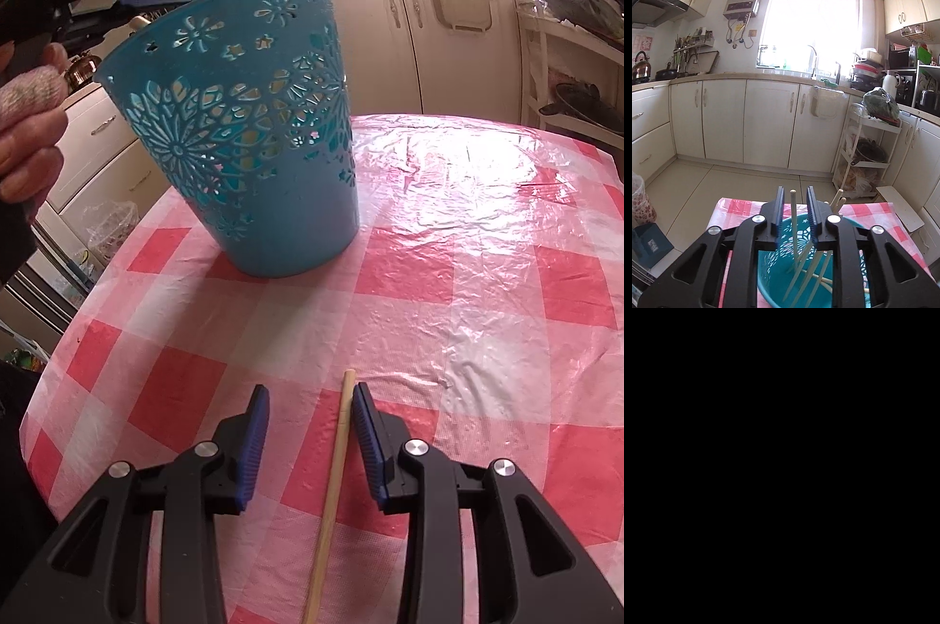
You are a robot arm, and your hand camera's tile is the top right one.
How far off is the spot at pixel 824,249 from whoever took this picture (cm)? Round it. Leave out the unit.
7
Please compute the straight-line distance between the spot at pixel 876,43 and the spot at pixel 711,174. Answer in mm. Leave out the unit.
2176
